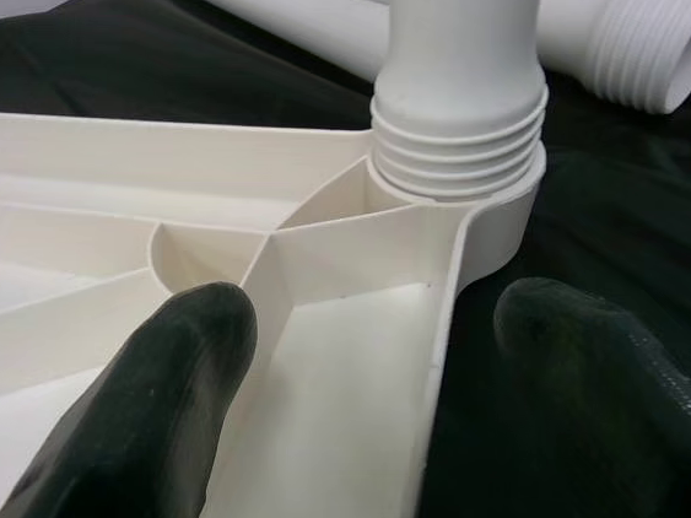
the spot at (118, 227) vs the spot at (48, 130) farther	the spot at (48, 130)
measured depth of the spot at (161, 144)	8 inches
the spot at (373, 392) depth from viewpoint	5 inches
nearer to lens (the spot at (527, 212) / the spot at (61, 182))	the spot at (527, 212)
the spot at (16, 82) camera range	12 inches
